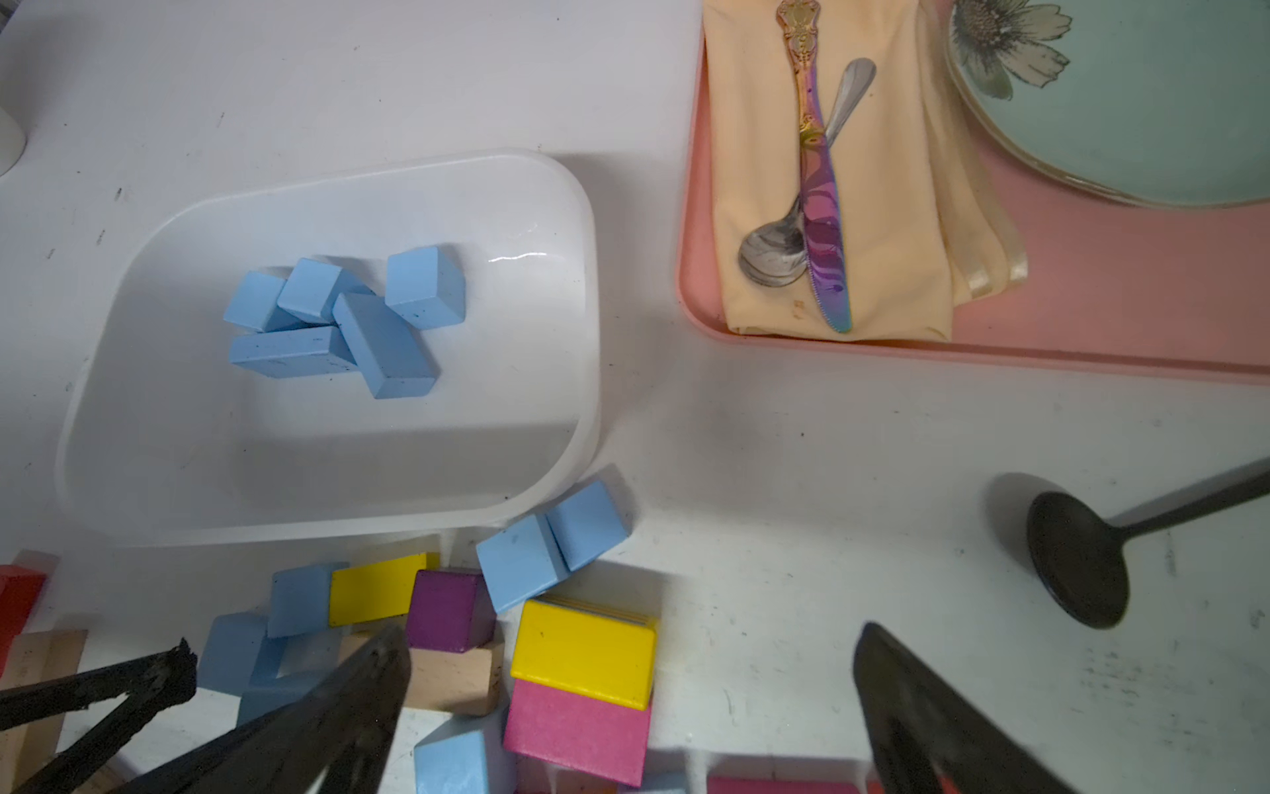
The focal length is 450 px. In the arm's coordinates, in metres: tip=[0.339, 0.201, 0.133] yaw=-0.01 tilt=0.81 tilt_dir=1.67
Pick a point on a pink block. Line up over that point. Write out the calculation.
Pink block: pixel (575, 732)
Going straight down, the gripper lands at: (663, 600)
Gap right in the image ≈ -0.037 m
Gap up in the image ≈ -0.046 m
Image right, in the arm's axes = (cos(yaw), sin(yaw)) = (cos(-0.01), sin(-0.01)) = (1.000, -0.010)
Image up, in the arm's axes = (-sin(yaw), cos(yaw)) = (0.010, 1.000)
Move = gap right × image right + gap up × image up = -0.037 × (1.000, -0.010) + (-0.046) × (0.010, 1.000) = (-0.037, -0.046) m
Target = tip + move = (0.339, 0.201) + (-0.037, -0.046) = (0.302, 0.155) m
Distance to move = √((-0.037)² + (-0.046)²) = 0.059 m
Lined up to begin with (within 0.02 m)? 0.059 ≥ 0.02, so no
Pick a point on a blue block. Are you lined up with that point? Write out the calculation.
Blue block: pixel (399, 373)
Going straight down, the gripper lands at: (663, 600)
Gap right in the image ≈ -0.134 m
Gap up in the image ≈ 0.102 m
Image right, in the arm's axes = (cos(yaw), sin(yaw)) = (cos(-0.01), sin(-0.01)) = (1.000, -0.010)
Image up, in the arm's axes = (-sin(yaw), cos(yaw)) = (0.010, 1.000)
Move = gap right × image right + gap up × image up = -0.134 × (1.000, -0.010) + 0.102 × (0.010, 1.000) = (-0.133, 0.103) m
Target = tip + move = (0.339, 0.201) + (-0.133, 0.103) = (0.206, 0.304) m
Distance to move = √((-0.133)² + 0.103²) = 0.168 m
Lined up (within 0.02 m)? 0.168 ≥ 0.02, so no
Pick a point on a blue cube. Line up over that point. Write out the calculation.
Blue cube: pixel (319, 282)
Going straight down, the gripper lands at: (663, 600)
Gap right in the image ≈ -0.186 m
Gap up in the image ≈ 0.151 m
Image right, in the arm's axes = (cos(yaw), sin(yaw)) = (cos(-0.01), sin(-0.01)) = (1.000, -0.010)
Image up, in the arm's axes = (-sin(yaw), cos(yaw)) = (0.010, 1.000)
Move = gap right × image right + gap up × image up = -0.186 × (1.000, -0.010) + 0.151 × (0.010, 1.000) = (-0.184, 0.153) m
Target = tip + move = (0.339, 0.201) + (-0.184, 0.153) = (0.155, 0.354) m
Distance to move = √((-0.184)² + 0.153²) = 0.239 m
Lined up to begin with (within 0.02 m)? 0.239 ≥ 0.02, so no
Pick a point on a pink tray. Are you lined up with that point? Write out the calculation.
Pink tray: pixel (1144, 296)
Going straight down, the gripper lands at: (663, 600)
Gap right in the image ≈ 0.240 m
Gap up in the image ≈ 0.132 m
Image right, in the arm's axes = (cos(yaw), sin(yaw)) = (cos(-0.01), sin(-0.01)) = (1.000, -0.010)
Image up, in the arm's axes = (-sin(yaw), cos(yaw)) = (0.010, 1.000)
Move = gap right × image right + gap up × image up = 0.240 × (1.000, -0.010) + 0.132 × (0.010, 1.000) = (0.241, 0.130) m
Target = tip + move = (0.339, 0.201) + (0.241, 0.130) = (0.580, 0.331) m
Distance to move = √(0.241² + 0.130²) = 0.274 m
Lined up (within 0.02 m)? 0.274 ≥ 0.02, so no
